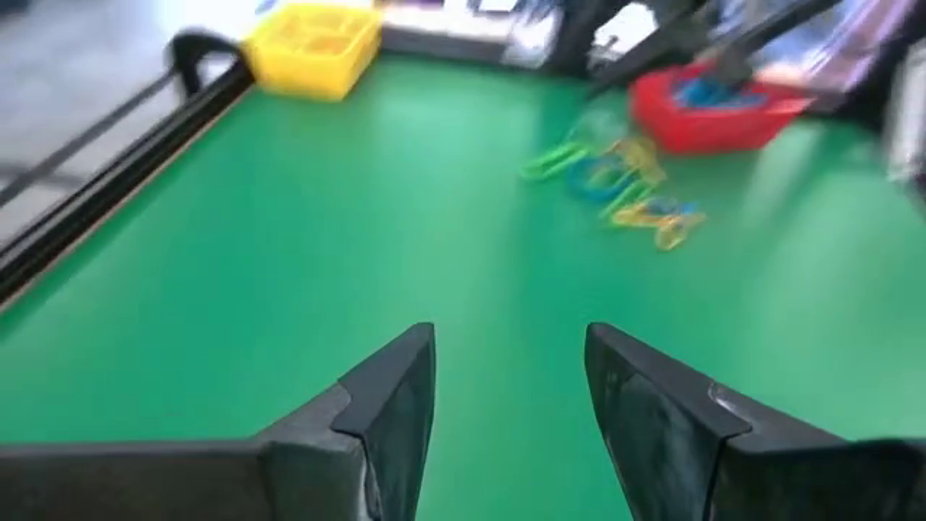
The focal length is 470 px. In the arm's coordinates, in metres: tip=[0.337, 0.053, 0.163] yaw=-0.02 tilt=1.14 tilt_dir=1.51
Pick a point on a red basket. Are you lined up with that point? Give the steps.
Red basket: pixel (689, 130)
Going straight down, the gripper lands: below the image
Gap right in the image ~ 0.224 m
Gap up in the image ~ 0.363 m
Image right, in the arm's axes = (cos(yaw), sin(yaw)) = (cos(-0.02), sin(-0.02)) = (1.000, -0.020)
Image up, in the arm's axes = (-sin(yaw), cos(yaw)) = (0.020, 1.000)
Move = gap right * image right + gap up * image up = 0.224 * (1.000, -0.020) + 0.363 * (0.020, 1.000) = (0.231, 0.359) m
Goal = tip + move = (0.337, 0.053) + (0.231, 0.359) = (0.568, 0.412) m
Distance to move = sqrt(0.231**2 + 0.359**2) = 0.427 m
Lined up (within 0.02 m)? 0.427 >= 0.02, so no
